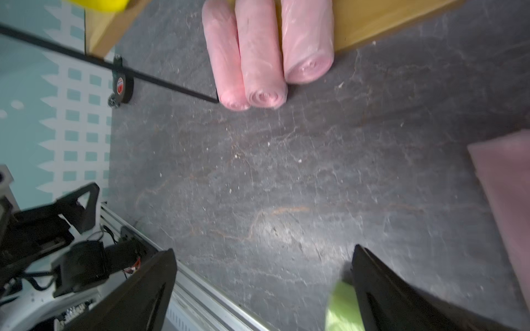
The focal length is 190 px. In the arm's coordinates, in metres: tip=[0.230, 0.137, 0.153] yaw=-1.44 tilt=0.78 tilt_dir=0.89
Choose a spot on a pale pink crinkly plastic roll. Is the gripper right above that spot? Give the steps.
Pale pink crinkly plastic roll: at (218, 13)
Going straight down, the gripper lands at: (333, 215)
Error right in the image ~ -0.125 m
Error up in the image ~ 0.242 m
Image right, in the arm's axes = (cos(yaw), sin(yaw)) = (cos(-1.44), sin(-1.44)) = (0.130, -0.991)
Image up, in the arm's axes = (-sin(yaw), cos(yaw)) = (0.991, 0.130)
Move = error right * image right + error up * image up = -0.125 * (0.130, -0.991) + 0.242 * (0.991, 0.130) = (0.224, 0.155) m
Goal = tip + move = (0.230, 0.137) + (0.224, 0.155) = (0.454, 0.292) m
Length of the move = sqrt(0.224**2 + 0.155**2) = 0.272 m
Lined up (within 0.02 m)? 0.272 >= 0.02, so no
